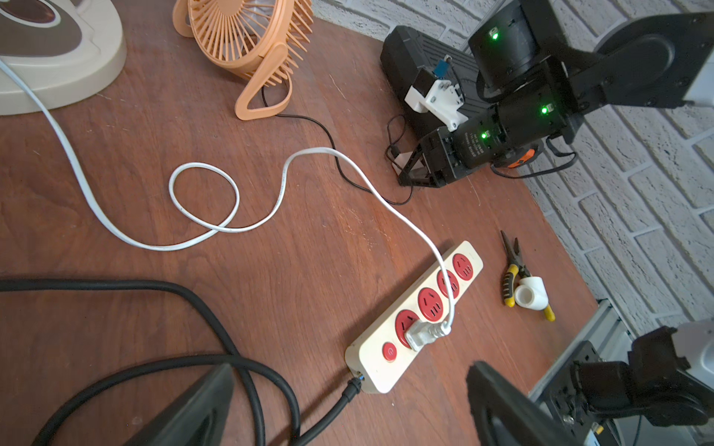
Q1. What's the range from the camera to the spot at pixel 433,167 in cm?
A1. It's 33 centimetres away.

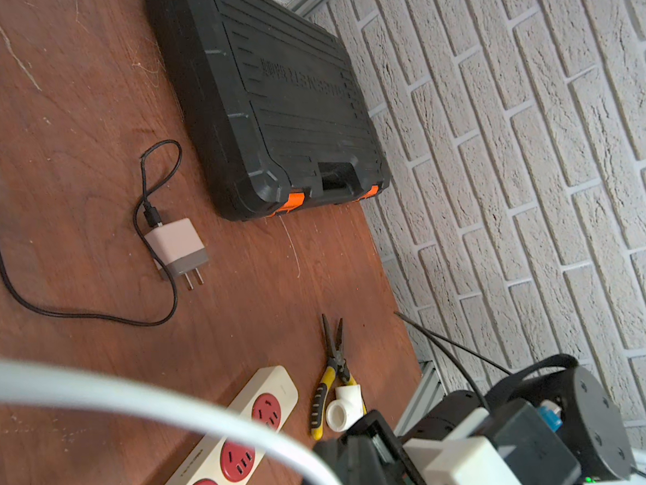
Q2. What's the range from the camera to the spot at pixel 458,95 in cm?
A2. It's 64 centimetres away.

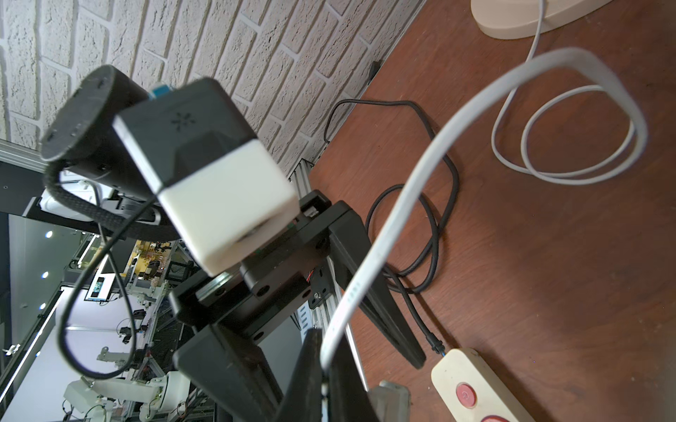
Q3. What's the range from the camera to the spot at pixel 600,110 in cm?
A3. It's 21 centimetres away.

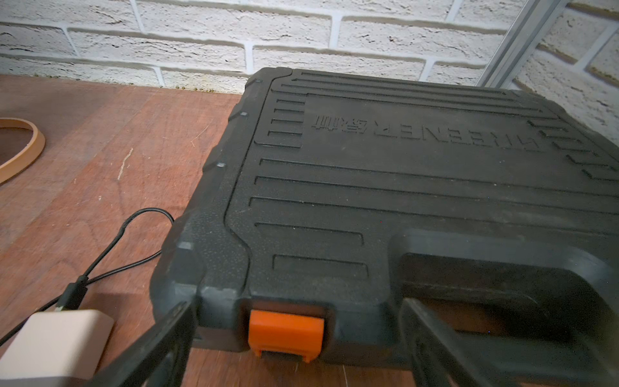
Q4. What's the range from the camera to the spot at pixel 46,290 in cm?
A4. It's 16 centimetres away.

